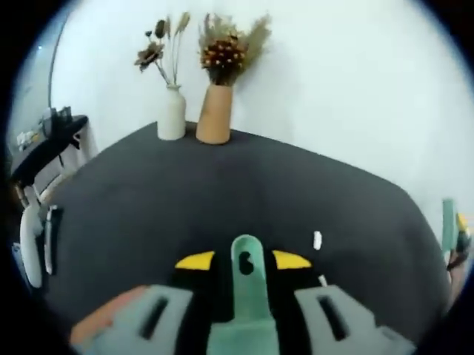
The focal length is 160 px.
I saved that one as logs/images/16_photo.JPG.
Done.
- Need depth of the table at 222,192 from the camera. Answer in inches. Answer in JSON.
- {"answer_in": 9.4}
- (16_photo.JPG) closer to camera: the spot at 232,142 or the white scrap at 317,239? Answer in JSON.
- {"answer": "white scrap at 317,239"}
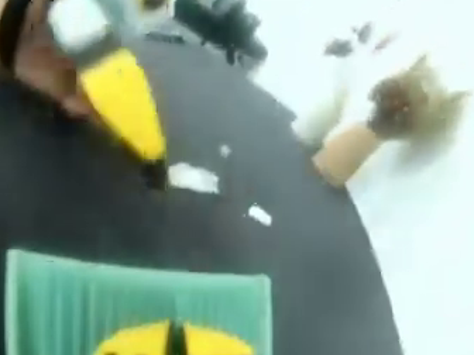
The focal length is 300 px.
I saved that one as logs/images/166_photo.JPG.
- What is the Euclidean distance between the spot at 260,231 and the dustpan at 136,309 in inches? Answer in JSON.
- {"answer_in": 8.8}
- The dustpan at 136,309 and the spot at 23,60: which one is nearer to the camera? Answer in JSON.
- {"answer": "dustpan at 136,309"}
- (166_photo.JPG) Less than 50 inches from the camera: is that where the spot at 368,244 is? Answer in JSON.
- {"answer": true}
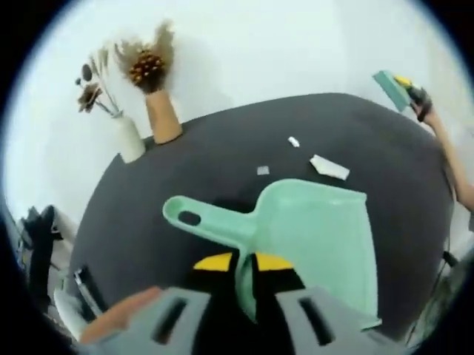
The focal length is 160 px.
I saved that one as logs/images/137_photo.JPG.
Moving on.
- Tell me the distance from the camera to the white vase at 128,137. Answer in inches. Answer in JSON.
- {"answer_in": 11.9}
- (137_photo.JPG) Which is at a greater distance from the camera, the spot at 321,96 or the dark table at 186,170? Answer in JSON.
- {"answer": "spot at 321,96"}
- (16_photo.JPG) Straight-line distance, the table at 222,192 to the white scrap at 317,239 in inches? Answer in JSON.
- {"answer_in": 6.2}
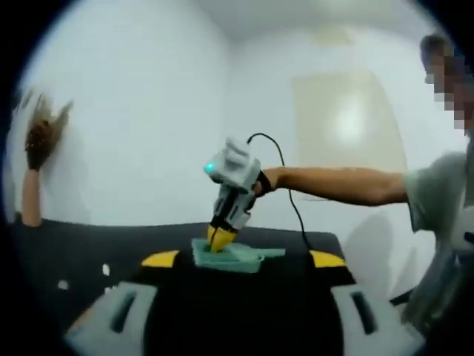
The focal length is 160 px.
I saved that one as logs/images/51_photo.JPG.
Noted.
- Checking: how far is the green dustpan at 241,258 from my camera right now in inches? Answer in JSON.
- {"answer_in": 9.4}
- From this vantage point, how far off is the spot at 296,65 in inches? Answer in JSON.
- {"answer_in": 30.5}
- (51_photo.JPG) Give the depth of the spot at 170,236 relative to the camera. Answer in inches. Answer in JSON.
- {"answer_in": 17.4}
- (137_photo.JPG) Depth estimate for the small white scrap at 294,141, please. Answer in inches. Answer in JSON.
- {"answer_in": 10.1}
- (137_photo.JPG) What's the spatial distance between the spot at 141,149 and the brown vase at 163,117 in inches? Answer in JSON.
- {"answer_in": 4.2}
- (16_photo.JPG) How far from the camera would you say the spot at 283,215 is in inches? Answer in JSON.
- {"answer_in": 8.7}
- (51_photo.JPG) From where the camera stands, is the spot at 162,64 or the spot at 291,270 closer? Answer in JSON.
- {"answer": "spot at 291,270"}
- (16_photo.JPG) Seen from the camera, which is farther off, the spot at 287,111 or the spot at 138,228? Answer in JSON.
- {"answer": "spot at 287,111"}
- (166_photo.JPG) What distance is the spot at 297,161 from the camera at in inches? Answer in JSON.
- {"answer_in": 21.4}
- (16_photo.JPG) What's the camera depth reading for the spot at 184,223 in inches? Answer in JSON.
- {"answer_in": 7.0}
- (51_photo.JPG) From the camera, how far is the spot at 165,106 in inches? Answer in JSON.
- {"answer_in": 24.3}
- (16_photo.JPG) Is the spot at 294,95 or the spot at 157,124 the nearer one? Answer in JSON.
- {"answer": "spot at 157,124"}
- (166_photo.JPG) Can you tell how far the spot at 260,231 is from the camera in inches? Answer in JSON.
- {"answer_in": 12.4}
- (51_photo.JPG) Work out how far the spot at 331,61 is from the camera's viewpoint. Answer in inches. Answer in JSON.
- {"answer_in": 25.9}
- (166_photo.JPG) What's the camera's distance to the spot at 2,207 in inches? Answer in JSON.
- {"answer_in": 5.4}
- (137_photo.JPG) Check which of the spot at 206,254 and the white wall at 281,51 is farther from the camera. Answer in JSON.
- {"answer": "white wall at 281,51"}
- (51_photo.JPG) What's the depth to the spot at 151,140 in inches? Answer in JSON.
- {"answer_in": 22.6}
